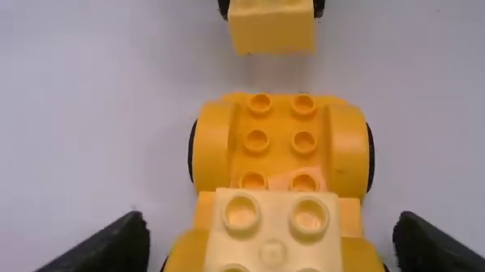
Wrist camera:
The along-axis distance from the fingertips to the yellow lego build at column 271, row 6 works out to 5.4 cm.
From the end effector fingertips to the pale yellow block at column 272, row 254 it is 2.3 cm.
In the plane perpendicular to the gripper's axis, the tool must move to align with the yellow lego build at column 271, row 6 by 0.1 cm to the right and 5.7 cm up.
